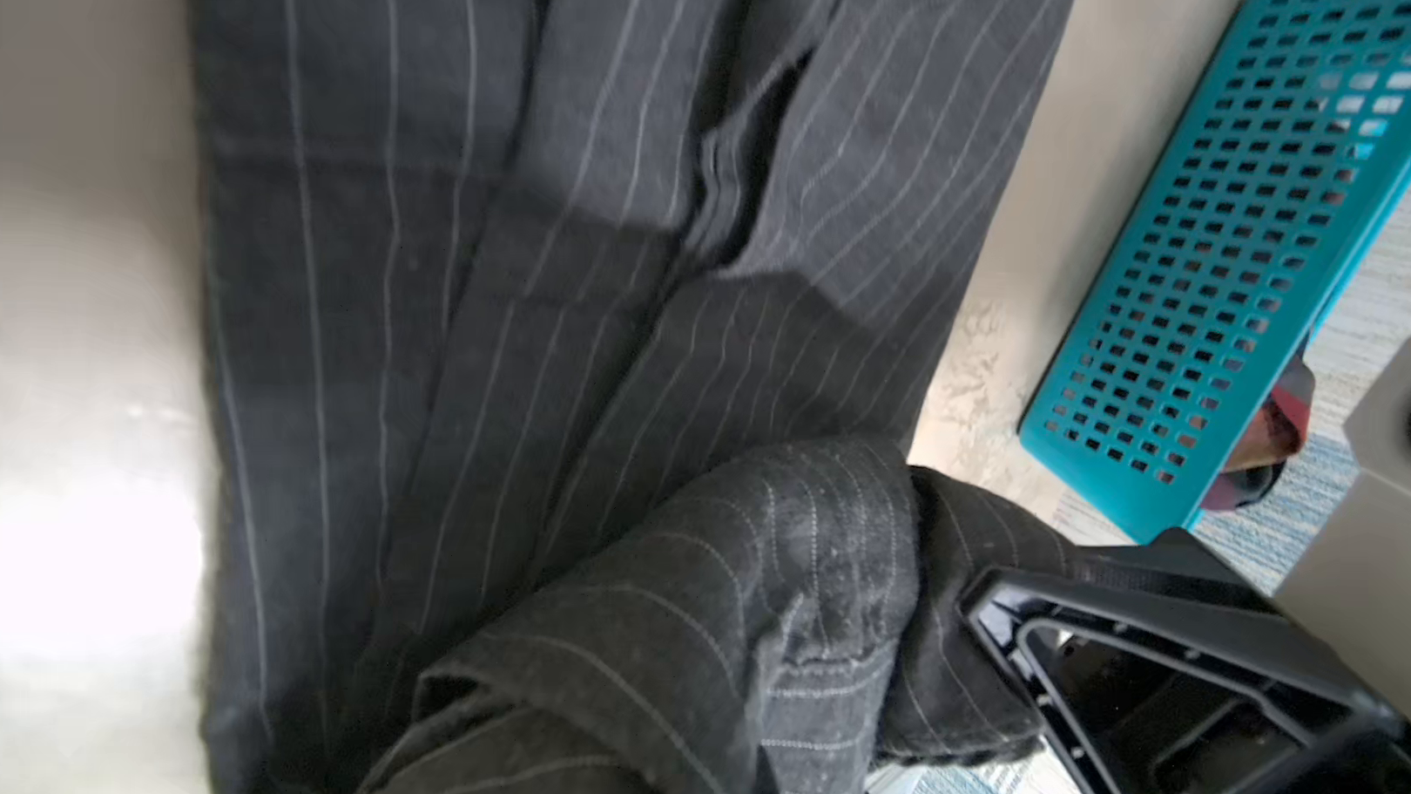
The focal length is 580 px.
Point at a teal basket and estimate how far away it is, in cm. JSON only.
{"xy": [1339, 77], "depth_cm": 29.7}
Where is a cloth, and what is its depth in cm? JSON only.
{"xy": [601, 189], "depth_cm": 10.7}
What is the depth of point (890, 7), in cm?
12.7
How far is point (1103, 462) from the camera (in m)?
0.35
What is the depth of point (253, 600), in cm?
11.1
